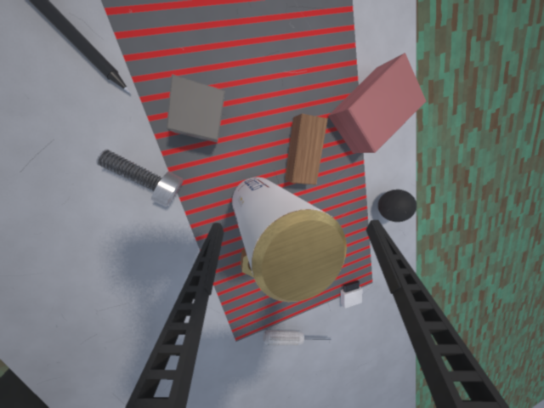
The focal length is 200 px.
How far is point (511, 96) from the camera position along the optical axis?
1.205 m

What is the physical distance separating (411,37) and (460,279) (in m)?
2.050

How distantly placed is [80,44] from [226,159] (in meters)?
0.133

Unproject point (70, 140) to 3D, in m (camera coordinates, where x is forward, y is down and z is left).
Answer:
(0.166, -0.054, 0.172)

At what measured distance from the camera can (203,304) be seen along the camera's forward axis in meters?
0.094

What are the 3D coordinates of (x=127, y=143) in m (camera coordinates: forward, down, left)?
(0.178, -0.055, 0.131)

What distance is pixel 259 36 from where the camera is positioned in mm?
183

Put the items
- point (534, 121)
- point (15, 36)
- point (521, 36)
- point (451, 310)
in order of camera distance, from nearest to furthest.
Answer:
point (15, 36)
point (521, 36)
point (534, 121)
point (451, 310)

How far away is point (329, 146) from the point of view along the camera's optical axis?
230 mm

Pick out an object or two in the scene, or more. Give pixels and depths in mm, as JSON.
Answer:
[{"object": "ball", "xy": [397, 206], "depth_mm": 235}, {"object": "block", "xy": [305, 149], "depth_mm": 197}, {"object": "plug", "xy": [351, 294], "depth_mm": 286}, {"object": "bolt", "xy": [142, 177], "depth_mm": 168}, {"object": "can", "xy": [287, 240], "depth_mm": 92}, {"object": "cube", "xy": [195, 109], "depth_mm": 151}]

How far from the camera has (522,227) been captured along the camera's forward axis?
1.603 meters

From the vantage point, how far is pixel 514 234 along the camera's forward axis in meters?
1.599

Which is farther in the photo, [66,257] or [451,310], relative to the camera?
[451,310]

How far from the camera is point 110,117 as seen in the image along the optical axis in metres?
0.170

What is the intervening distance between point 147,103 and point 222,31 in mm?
92

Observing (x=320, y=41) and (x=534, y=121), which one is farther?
(x=534, y=121)

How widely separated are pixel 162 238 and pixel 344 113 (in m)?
0.227

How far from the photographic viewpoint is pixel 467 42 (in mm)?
1026
